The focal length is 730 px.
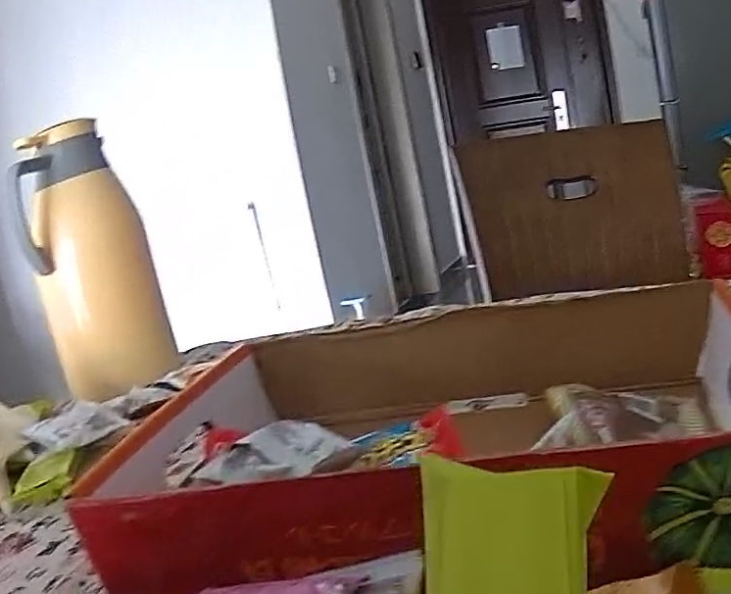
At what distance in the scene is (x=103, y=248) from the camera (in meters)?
0.76

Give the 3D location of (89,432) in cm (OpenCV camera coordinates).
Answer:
(-23.8, 10.2, 58.7)

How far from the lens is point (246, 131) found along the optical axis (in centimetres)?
297.1

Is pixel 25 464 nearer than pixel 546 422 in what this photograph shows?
No

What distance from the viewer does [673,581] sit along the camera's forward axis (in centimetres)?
23.0

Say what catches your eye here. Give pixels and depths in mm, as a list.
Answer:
- beige thermos jug (87,263): 751 mm
- red cardboard box (332,537): 276 mm

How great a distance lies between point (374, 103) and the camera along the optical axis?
4.04 metres

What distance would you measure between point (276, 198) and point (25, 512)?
8.353 feet

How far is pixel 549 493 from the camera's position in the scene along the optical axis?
0.14 m

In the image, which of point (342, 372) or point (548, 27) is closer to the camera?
point (342, 372)

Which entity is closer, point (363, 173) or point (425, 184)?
point (363, 173)

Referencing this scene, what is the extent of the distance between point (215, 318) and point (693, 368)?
2.92 metres

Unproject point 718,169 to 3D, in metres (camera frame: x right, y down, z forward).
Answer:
(1.409, -0.592, 2.746)

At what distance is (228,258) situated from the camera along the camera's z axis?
3.13 meters

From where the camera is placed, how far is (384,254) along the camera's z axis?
147.50 inches

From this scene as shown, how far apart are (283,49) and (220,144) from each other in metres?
0.47

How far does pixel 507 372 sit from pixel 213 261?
2.79 metres

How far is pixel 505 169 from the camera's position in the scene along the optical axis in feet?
4.17
